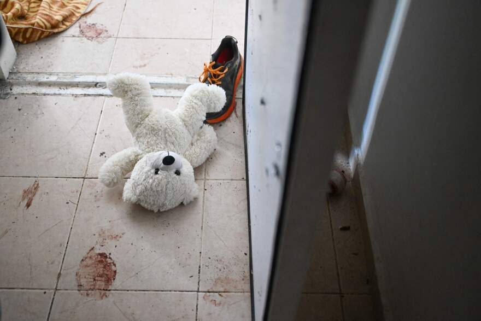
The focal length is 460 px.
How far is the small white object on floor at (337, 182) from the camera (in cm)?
143.2
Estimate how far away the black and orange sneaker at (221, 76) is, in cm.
170.4
